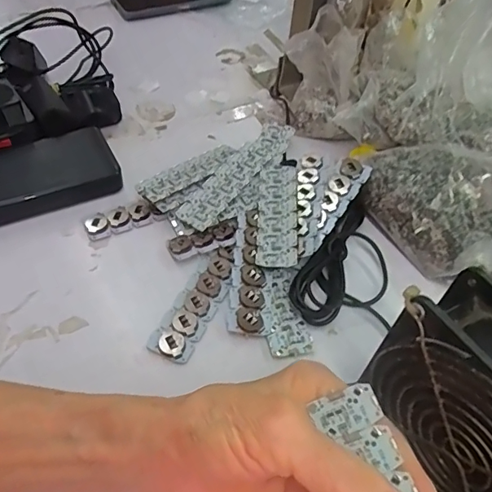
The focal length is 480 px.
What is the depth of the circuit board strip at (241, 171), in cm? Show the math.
Opposite edges: (188, 225), (287, 126)
Real span ≈ 12.1 cm
Span in pixels = √((287 − 188)² + (225 − 126)²) = 140 px
Depth = focal length × real span ÷ span in pixels = 480 × 12.1 ÷ 140 = 41.5 cm
